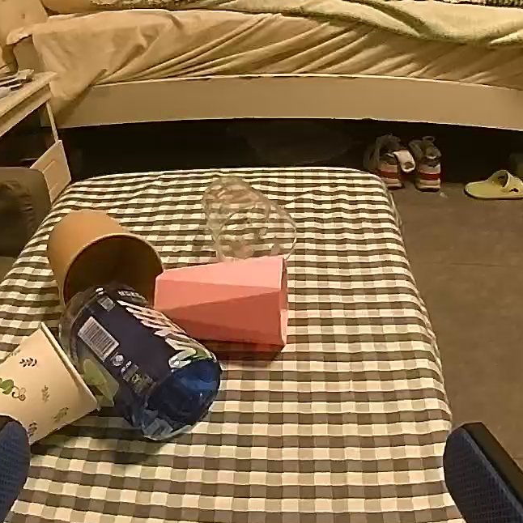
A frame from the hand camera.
Would lifting the brown paper cup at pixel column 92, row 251 straight up in the picture leave it on the right side of the image? No.
If you stood in front of the camera facing into its lens, which hand would be on the side of the brown paper cup: right or left? Right.
